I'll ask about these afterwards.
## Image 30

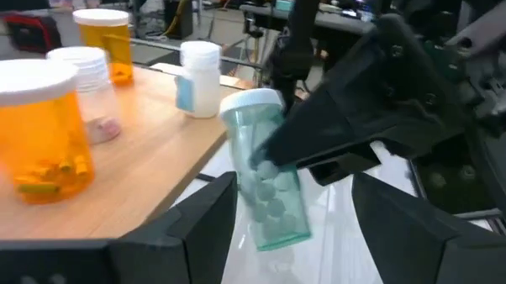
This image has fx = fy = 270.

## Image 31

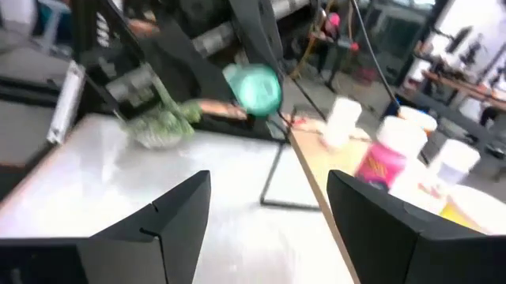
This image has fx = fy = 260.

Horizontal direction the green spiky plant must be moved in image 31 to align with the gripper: right.
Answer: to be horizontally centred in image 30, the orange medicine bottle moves right.
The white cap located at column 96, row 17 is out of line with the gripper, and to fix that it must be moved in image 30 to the right.
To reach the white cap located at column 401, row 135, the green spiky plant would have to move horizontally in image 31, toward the right.
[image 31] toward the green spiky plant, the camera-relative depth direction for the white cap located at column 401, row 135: farther
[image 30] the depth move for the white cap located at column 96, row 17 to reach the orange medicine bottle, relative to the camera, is closer
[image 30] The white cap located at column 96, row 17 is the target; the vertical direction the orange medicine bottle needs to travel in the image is up.
